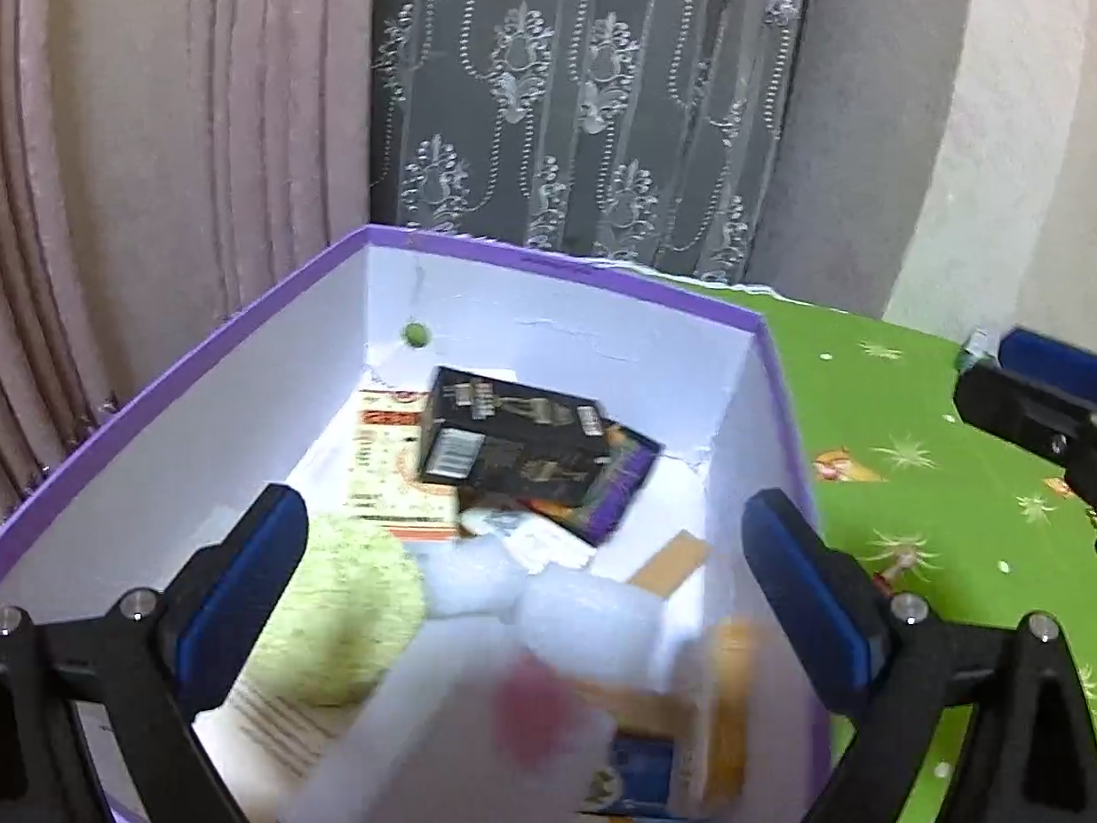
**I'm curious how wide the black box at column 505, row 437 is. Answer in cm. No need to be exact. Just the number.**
5

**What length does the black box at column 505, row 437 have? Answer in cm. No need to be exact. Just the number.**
9

